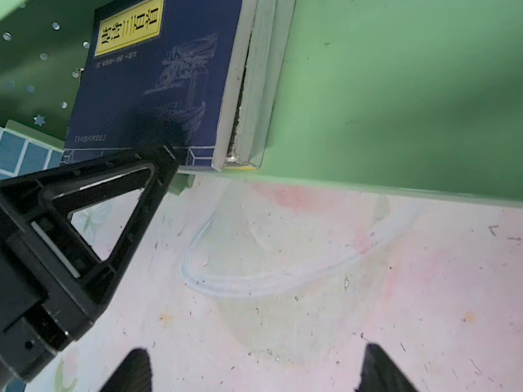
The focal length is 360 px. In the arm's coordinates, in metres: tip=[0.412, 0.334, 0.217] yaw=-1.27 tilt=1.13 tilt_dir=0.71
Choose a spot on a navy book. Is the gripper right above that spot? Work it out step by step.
Navy book: at (159, 81)
Spot straight below the gripper: (450, 367)
Error right in the picture ≈ -0.081 m
Error up in the picture ≈ 0.141 m
Picture right, in the arm's axes = (cos(yaw), sin(yaw)) = (cos(-1.27), sin(-1.27)) = (0.296, -0.955)
Picture up, in the arm's axes = (-sin(yaw), cos(yaw)) = (0.955, 0.296)
Move = error right × picture right + error up × picture up = -0.081 × (0.296, -0.955) + 0.141 × (0.955, 0.296) = (0.111, 0.119) m
New position = tip + move = (0.412, 0.334) + (0.111, 0.119) = (0.523, 0.453) m
Distance to move = √(0.111² + 0.119²) = 0.163 m
Lined up (within 0.02 m)? 0.163 ≥ 0.02, so no
